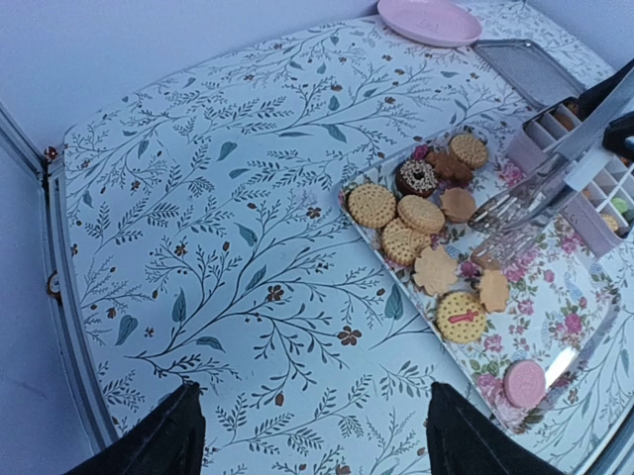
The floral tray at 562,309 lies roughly 313 mm from the fingertips.
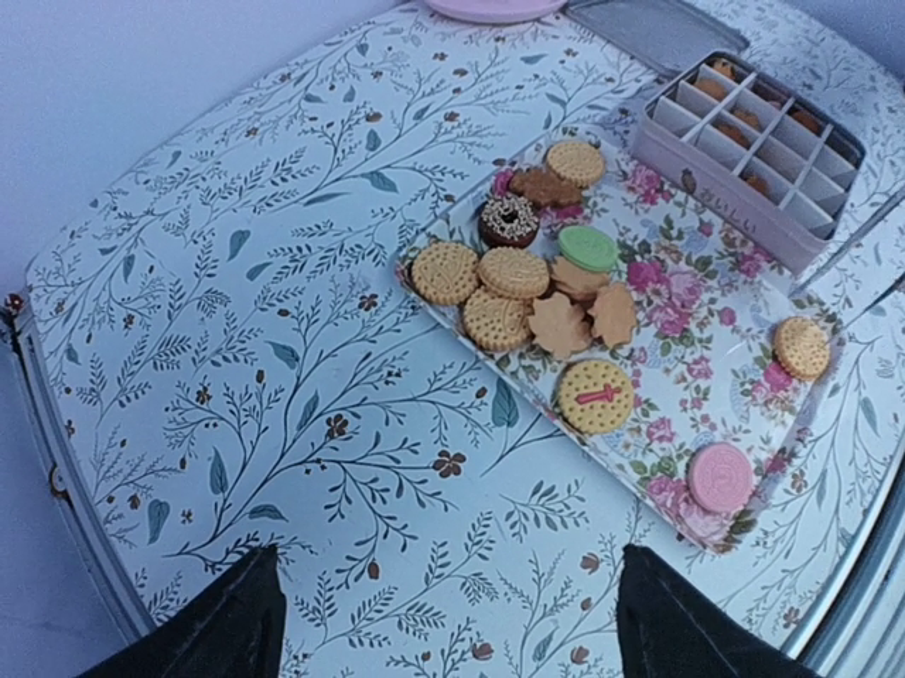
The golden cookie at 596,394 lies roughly 214 mm from the fingertips.
